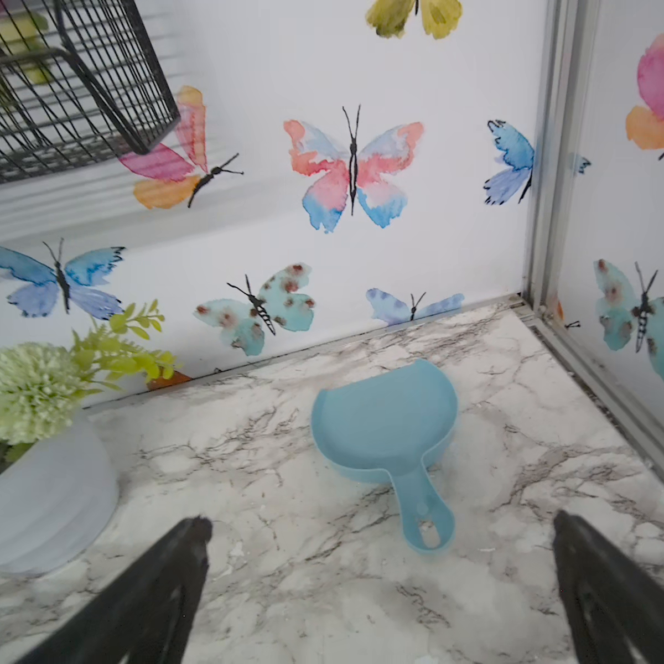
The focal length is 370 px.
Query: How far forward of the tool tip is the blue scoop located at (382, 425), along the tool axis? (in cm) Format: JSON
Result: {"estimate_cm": 22.1}
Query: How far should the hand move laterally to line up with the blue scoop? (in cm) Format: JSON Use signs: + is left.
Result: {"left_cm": -1.0}
